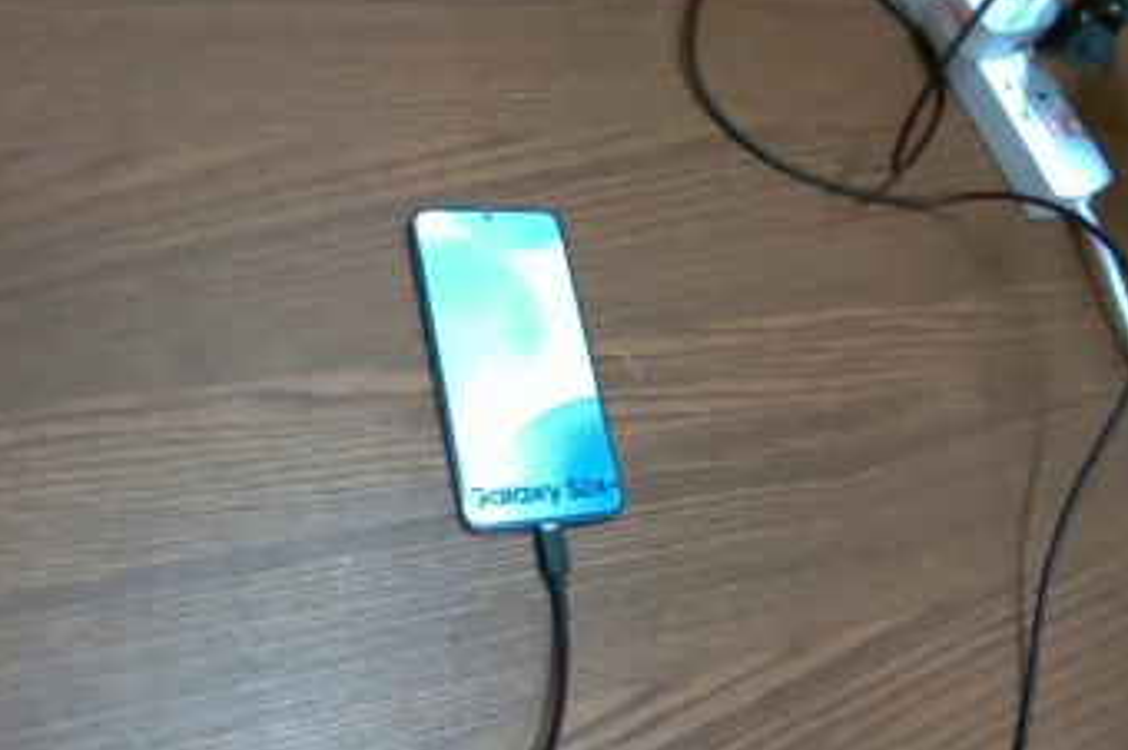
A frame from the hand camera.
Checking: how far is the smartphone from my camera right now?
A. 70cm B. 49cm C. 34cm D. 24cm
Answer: B
